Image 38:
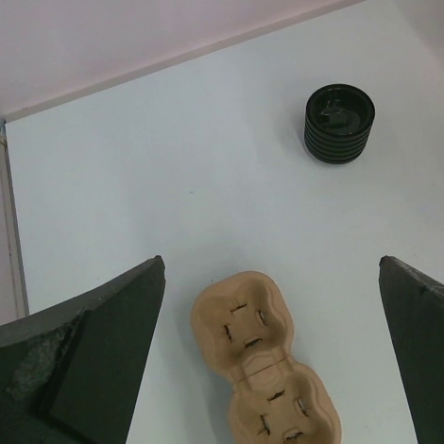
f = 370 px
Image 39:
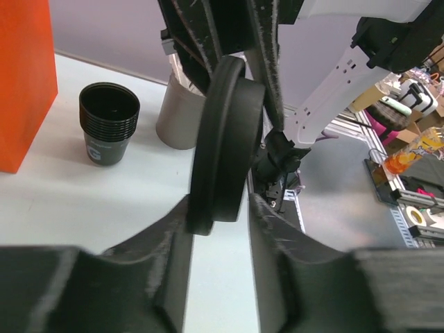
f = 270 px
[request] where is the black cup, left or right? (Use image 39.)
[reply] left
